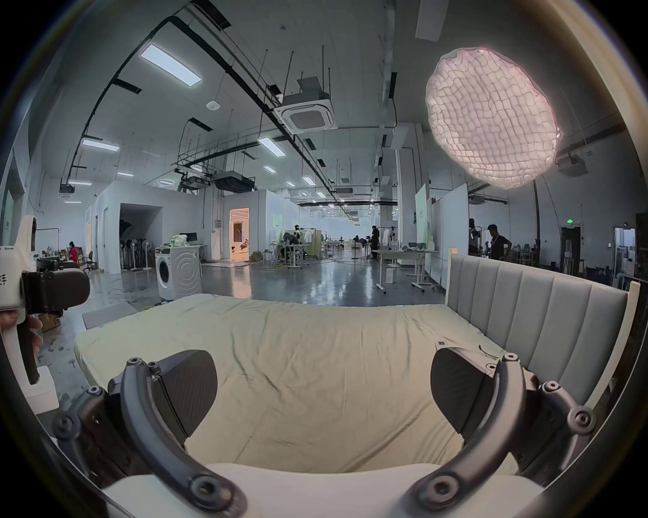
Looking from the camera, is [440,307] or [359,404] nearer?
[359,404]

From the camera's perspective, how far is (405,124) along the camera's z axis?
5.45 meters

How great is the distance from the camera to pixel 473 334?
0.68 metres

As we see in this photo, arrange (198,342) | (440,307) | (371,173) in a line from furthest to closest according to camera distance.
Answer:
1. (371,173)
2. (440,307)
3. (198,342)

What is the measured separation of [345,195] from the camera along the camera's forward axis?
8.20 m

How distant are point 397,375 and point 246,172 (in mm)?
9103

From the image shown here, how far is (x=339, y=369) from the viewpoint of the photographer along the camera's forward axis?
57.9 centimetres

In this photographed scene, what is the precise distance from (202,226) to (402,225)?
812.1cm

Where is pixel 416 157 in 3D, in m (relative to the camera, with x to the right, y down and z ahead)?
(3.220, -3.513, 5.562)

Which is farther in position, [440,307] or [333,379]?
[440,307]

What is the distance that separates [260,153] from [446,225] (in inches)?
308.22

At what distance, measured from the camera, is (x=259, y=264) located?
22.725 ft

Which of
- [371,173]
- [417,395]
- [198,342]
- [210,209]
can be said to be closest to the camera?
[417,395]

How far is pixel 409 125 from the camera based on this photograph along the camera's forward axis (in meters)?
5.43

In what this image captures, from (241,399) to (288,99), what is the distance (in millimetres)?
3999

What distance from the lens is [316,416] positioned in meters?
0.38

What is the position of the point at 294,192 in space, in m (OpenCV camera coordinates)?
(-1.366, -3.080, 8.392)

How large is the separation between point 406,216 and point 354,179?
3619mm

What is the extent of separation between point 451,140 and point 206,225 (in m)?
8.82

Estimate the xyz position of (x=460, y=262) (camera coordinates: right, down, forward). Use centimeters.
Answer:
(81.1, 2.1, 96.0)

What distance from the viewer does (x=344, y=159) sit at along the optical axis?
26.830 feet

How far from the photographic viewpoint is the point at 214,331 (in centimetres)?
79.0

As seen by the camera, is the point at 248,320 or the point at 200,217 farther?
the point at 200,217
